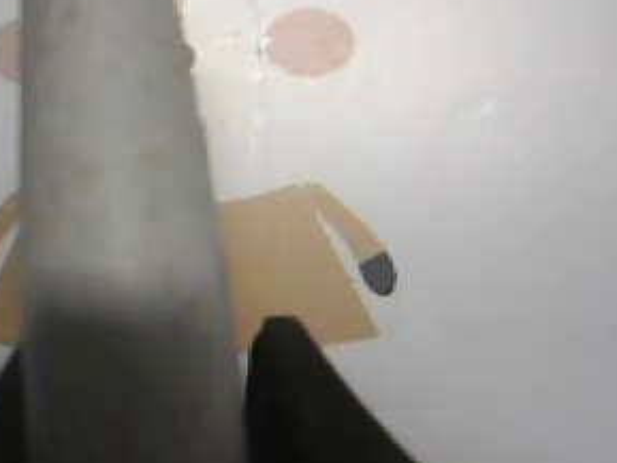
What distance is the point at (504, 41) from the camera at?
16.1 cm from the camera.
If I'm looking through this camera, how far away is the point at (359, 451)?
Close to 9.2 cm.
i need the depth for the point at (528, 62)
Roughly 16.1 cm.
How far away does the point at (144, 327) sit from the point where this was shot?
Maybe 9.3 cm.
In terms of distance from the camera, by what margin does the point at (575, 22) exceed the point at (278, 391)?
My estimate is 6.0 cm.
Length of the straight line joining the point at (144, 327) and the point at (528, 62)?
It's about 8.9 cm.
Depth estimate for the point at (378, 412), please.
It's 15.8 cm away.
Using depth, how far is the point at (575, 22) from the point at (278, 391)?
Roughly 8.7 cm.
